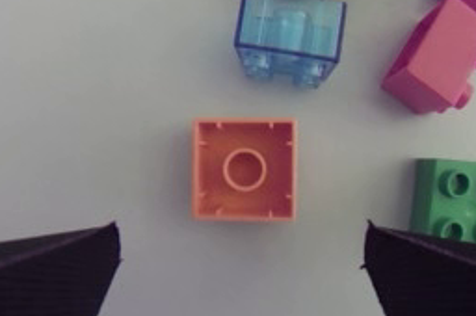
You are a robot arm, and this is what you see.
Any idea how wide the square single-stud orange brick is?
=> approx. 3.1 cm
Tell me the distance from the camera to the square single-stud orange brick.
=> approx. 13.0 cm
